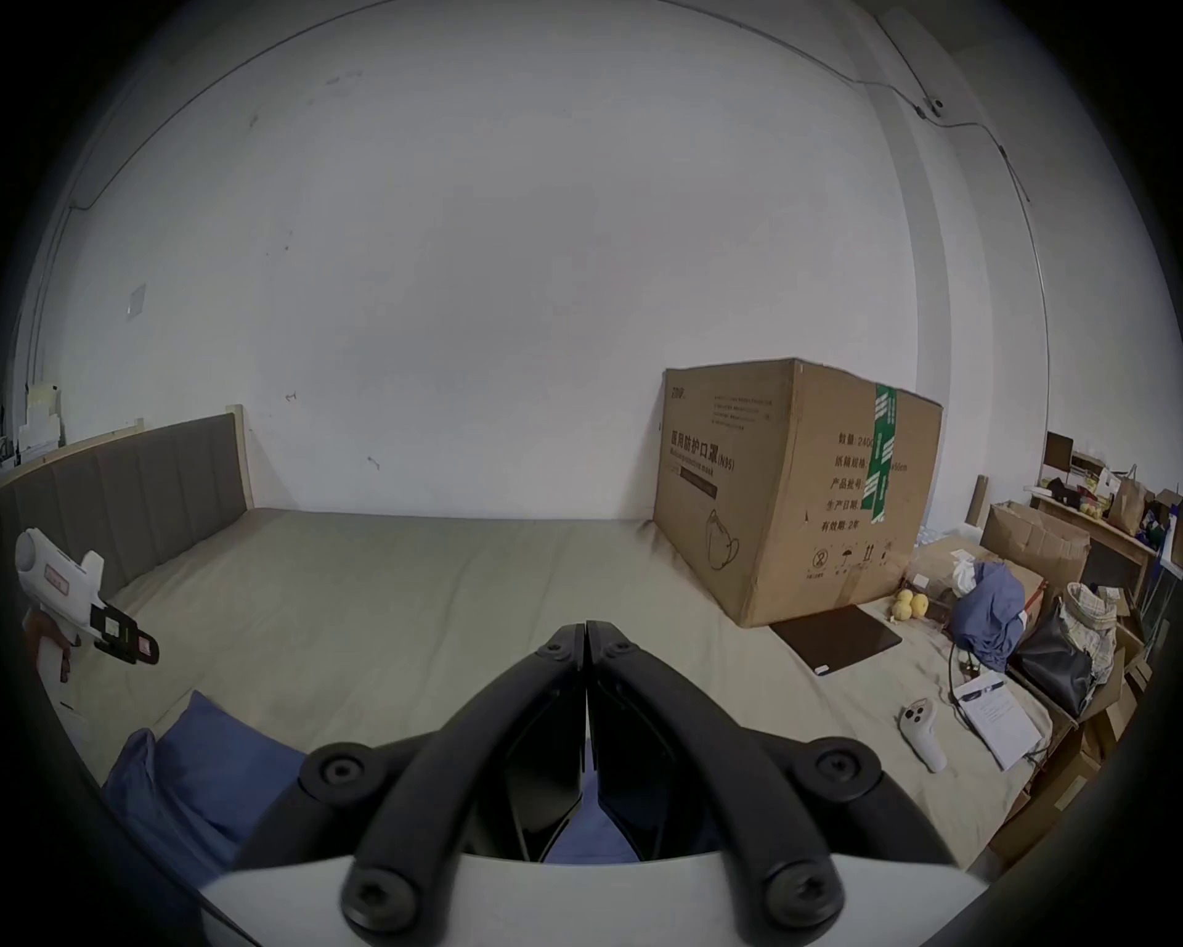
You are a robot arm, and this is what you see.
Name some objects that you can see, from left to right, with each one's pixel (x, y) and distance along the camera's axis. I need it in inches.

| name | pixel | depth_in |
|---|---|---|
| large cardboard box | [790, 488] | 20.7 |
| dark brown flat board | [831, 641] | 20.3 |

